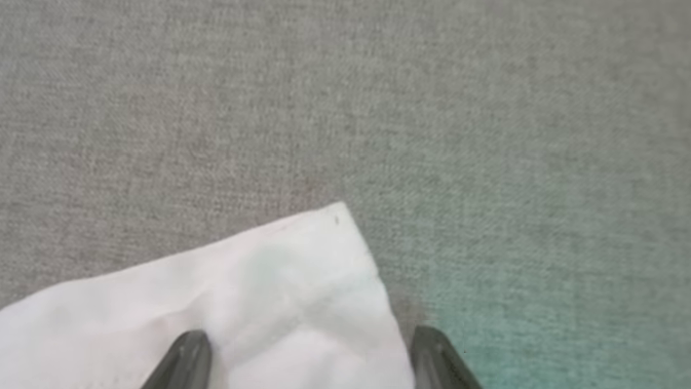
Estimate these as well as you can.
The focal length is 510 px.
Tell me how far into the scene the spot at pixel (158, 89) sits, measured from the camera.
A) 12 centimeters B) 20 centimeters C) 7 centimeters D) 33 centimeters
A
I need the actual distance from the spot at pixel (685, 292) to the spot at pixel (158, 89), not the on-screen one.
A) 22 centimeters B) 12 centimeters C) 7 centimeters
B
Tell me the distance from the viewpoint to the spot at pixel (279, 300).
A) 7 centimeters B) 10 centimeters
B
Would you say the spot at pixel (344, 167) lies more than 30 centimeters from where the camera is?
A) No B) Yes
A
How far is the spot at pixel (197, 163) from me, looking through this camera?
A) 40 centimeters B) 17 centimeters C) 26 centimeters D) 11 centimeters
D
From this vantage point, how far off is the spot at pixel (538, 272)?
A) 6 centimeters B) 11 centimeters
B
How far does the camera sit from the spot at pixel (685, 292)?
A) 5 centimeters B) 22 centimeters C) 44 centimeters D) 11 centimeters
D
Camera-to-spot at pixel (667, 378) range?
A) 21 centimeters B) 5 centimeters C) 10 centimeters D) 2 centimeters
C
